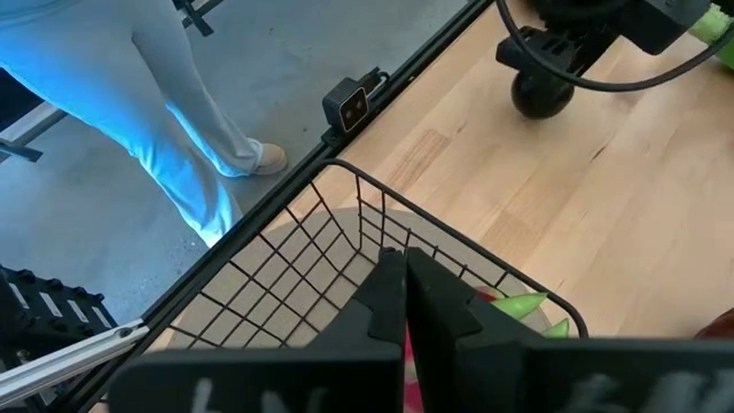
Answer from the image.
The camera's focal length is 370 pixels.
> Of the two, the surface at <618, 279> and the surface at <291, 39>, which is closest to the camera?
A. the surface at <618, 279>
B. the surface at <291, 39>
A
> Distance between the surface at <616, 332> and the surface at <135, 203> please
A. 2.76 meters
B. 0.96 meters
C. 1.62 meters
C
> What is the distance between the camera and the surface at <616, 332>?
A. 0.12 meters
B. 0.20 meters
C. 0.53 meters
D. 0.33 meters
D
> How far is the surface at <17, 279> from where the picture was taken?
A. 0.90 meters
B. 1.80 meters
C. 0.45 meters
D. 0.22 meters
C
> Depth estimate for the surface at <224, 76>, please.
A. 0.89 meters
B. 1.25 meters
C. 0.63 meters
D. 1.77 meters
D
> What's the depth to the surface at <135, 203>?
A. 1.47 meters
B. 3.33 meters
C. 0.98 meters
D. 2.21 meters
A
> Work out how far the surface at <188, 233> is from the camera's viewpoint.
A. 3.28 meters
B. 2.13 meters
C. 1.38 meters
C
